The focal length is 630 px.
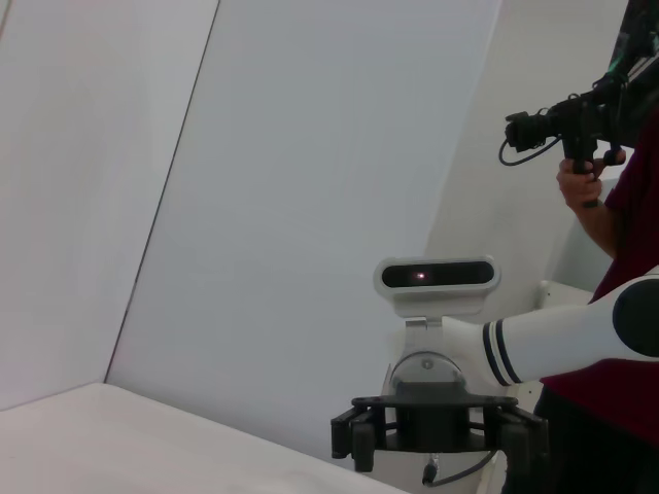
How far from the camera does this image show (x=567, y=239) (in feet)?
6.889

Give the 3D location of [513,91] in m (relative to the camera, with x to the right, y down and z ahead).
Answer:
(0.566, -0.471, 1.874)

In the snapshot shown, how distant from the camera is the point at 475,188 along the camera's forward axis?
6.328ft

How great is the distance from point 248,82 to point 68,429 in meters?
0.524

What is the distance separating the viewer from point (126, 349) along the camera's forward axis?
92.9 cm

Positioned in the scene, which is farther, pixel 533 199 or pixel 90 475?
pixel 533 199

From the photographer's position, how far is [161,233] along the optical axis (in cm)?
93.1

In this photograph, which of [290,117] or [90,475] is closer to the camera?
[90,475]

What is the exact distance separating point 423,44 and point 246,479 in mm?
623

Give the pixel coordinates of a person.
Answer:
(584,188)

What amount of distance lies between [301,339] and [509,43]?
1346 mm

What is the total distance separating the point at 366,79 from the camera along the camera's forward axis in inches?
35.46

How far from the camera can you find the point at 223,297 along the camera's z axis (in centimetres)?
91.9

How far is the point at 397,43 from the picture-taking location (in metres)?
0.896

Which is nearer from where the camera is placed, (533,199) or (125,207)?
(125,207)

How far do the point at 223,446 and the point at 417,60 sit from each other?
23.12 inches

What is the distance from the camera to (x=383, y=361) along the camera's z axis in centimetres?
89.6

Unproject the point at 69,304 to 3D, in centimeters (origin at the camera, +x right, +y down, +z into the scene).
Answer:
(-31.0, 6.7, 77.5)
